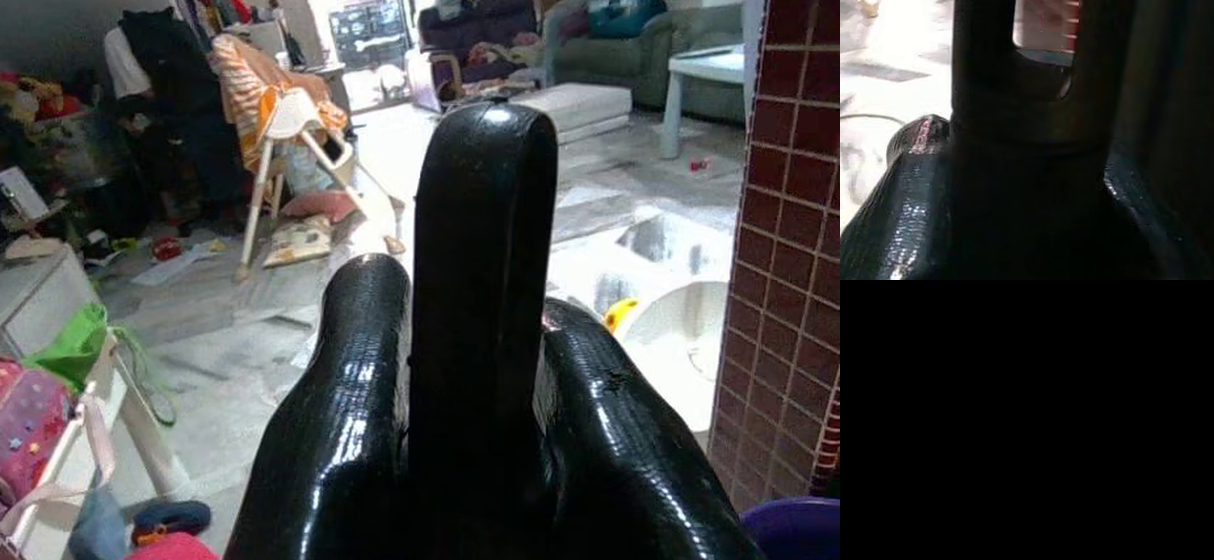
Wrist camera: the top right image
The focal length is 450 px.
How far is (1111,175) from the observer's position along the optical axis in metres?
0.07

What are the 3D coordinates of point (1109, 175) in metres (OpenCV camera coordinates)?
(0.012, 0.005, 0.069)

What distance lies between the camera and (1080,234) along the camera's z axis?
0.215 feet

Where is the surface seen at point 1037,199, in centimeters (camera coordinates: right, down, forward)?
(0.1, 0.8, 6.1)

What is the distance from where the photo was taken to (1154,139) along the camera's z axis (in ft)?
2.06

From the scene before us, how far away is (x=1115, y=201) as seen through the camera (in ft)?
0.22

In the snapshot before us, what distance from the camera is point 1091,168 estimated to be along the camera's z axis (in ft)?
0.20

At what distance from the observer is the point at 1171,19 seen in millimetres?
520

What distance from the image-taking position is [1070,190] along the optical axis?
0.06 m

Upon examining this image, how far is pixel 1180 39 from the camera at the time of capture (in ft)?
1.74

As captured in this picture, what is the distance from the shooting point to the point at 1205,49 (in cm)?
53.0

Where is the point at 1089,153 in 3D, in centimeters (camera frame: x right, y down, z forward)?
(0.8, 0.2, 6.0)
